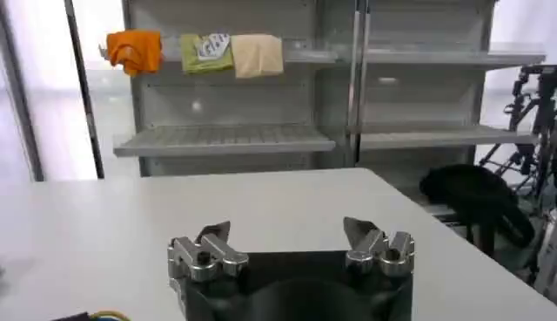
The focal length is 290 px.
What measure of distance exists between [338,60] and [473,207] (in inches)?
33.33

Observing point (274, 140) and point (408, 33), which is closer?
point (274, 140)

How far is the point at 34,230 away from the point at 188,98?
113.1 cm

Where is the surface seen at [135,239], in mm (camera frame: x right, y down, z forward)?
(-207, 103, 404)

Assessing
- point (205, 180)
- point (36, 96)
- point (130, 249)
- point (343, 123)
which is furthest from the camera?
point (36, 96)

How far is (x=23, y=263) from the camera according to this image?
0.349 metres

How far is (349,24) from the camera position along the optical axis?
105.7 centimetres

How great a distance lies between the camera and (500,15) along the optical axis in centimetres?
172.4

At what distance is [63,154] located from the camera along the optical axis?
5.561 feet

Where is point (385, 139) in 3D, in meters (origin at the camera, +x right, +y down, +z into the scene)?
(0.476, -0.122, 1.318)

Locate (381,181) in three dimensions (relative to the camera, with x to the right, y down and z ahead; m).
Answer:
(0.217, 0.035, 0.627)

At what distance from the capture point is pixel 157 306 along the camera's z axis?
0.936ft

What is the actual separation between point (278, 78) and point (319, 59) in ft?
1.211

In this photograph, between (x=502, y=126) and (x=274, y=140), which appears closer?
(x=274, y=140)

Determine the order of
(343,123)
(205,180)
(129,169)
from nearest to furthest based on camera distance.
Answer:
(205,180)
(343,123)
(129,169)

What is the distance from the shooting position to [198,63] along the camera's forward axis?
3.501 feet

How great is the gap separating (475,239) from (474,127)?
2.128 feet

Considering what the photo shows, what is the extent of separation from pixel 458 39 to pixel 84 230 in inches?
74.45

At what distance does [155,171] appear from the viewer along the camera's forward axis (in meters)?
1.521

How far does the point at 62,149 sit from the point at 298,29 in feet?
4.991

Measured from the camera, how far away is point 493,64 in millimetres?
1321

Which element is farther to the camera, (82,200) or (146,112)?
(146,112)

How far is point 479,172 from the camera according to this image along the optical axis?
4.443 feet
